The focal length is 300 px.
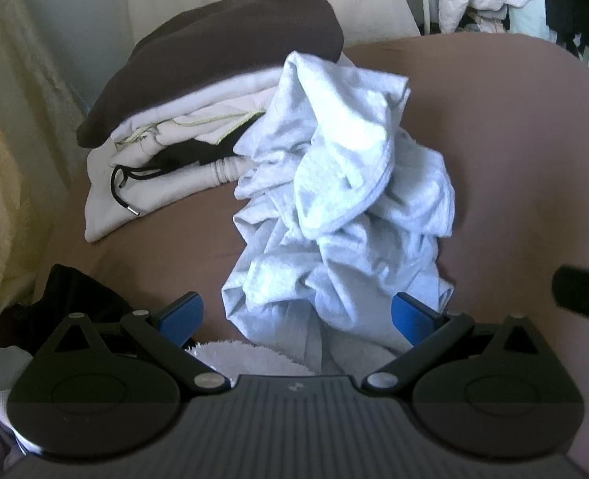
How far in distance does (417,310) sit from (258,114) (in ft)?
0.99

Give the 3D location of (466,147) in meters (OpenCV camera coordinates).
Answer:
(0.236, -0.124, 0.341)

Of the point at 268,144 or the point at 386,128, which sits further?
the point at 268,144

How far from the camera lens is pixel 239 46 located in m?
0.28

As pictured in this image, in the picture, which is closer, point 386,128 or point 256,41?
point 386,128

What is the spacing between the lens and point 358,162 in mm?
197

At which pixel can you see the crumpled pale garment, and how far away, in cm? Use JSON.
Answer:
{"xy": [338, 203], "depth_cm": 20.4}

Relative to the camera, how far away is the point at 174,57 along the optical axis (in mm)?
283

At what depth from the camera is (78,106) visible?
729mm

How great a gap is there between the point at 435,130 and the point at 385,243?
22.8 centimetres

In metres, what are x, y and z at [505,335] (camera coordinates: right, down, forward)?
(0.066, 0.031, 0.071)

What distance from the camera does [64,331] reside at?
0.07 meters

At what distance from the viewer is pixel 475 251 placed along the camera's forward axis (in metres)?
0.26

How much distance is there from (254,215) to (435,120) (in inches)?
11.94

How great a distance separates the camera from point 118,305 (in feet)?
0.95

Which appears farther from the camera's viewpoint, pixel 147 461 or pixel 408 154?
pixel 408 154

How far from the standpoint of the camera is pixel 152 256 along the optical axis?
0.35 meters

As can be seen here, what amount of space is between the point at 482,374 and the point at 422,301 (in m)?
0.20
